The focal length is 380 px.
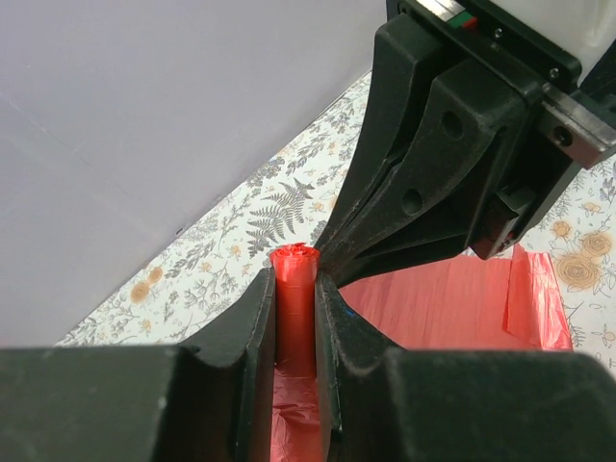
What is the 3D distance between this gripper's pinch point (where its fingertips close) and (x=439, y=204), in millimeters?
69

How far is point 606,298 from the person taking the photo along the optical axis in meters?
0.42

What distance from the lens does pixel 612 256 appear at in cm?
43.2

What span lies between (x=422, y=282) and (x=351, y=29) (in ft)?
1.50

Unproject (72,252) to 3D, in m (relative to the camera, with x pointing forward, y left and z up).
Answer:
(0.599, 0.365, -0.029)

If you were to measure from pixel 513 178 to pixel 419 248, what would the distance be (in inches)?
2.21

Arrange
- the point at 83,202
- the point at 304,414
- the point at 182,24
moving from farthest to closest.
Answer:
the point at 83,202
the point at 182,24
the point at 304,414

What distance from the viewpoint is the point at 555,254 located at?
0.45 m

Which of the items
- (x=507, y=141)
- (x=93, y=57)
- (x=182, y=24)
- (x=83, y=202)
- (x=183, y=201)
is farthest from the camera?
(x=183, y=201)

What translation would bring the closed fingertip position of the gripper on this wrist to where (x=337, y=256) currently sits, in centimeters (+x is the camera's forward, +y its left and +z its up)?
(1.2, -1.7, 0.9)

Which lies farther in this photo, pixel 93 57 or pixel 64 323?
pixel 64 323

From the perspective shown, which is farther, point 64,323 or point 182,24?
point 64,323

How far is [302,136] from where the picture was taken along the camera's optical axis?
69.2 centimetres

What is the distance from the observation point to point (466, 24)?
0.339 ft

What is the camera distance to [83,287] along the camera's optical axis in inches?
25.51

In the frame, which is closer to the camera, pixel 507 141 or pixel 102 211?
pixel 507 141

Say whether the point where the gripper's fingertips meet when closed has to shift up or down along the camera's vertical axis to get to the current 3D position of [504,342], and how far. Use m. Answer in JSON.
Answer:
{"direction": "down", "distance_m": 0.105}

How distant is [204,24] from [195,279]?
38.6 centimetres

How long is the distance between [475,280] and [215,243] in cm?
41.3

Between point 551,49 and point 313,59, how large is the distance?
0.61 meters

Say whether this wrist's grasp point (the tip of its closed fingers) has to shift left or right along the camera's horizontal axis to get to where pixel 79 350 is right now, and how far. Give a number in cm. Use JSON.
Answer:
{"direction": "left", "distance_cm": 1.9}

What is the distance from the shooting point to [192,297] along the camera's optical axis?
0.62 metres

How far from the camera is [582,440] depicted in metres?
0.03

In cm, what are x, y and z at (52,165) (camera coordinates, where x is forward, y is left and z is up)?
(50.6, 33.6, 9.4)

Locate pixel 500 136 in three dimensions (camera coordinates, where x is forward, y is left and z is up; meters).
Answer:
(0.100, -0.053, 0.026)

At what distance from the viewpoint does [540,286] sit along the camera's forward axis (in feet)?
1.45

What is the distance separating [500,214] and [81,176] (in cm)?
56.2
